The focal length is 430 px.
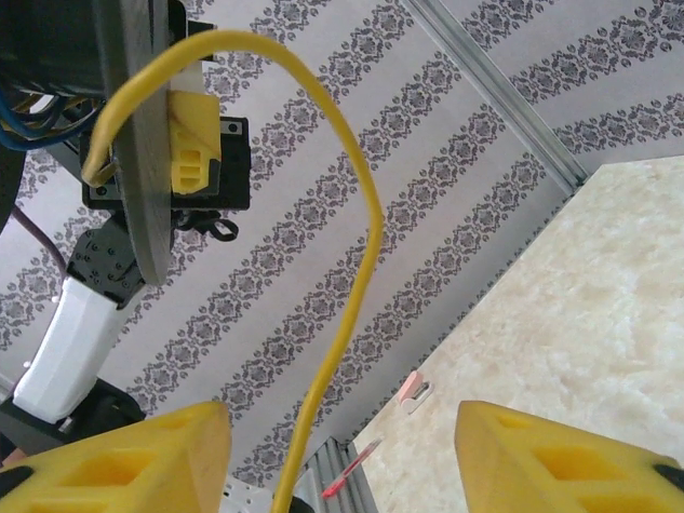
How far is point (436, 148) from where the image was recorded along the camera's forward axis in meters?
0.834

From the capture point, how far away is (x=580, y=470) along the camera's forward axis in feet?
0.234

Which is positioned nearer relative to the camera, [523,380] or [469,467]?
[469,467]

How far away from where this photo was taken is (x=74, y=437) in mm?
445

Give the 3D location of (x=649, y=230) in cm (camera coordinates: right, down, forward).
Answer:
(42.9, -3.6, 58.8)

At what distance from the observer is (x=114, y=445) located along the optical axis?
7.1cm

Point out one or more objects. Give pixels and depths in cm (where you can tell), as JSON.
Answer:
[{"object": "red pen", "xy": [343, 480], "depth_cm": 71.5}, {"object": "spool", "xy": [141, 139]}]

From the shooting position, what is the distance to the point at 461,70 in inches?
32.21

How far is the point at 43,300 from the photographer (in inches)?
29.27

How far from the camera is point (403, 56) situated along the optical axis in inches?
31.48

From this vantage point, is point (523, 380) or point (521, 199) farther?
point (521, 199)

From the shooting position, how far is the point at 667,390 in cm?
41.6

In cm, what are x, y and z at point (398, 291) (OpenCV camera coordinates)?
(11.3, 6.9, 85.6)

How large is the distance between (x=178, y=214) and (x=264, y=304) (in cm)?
51.7

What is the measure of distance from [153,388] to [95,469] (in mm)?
822

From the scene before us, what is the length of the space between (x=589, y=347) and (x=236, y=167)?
481 millimetres

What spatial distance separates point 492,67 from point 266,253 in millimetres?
551

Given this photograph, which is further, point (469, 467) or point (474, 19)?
point (474, 19)
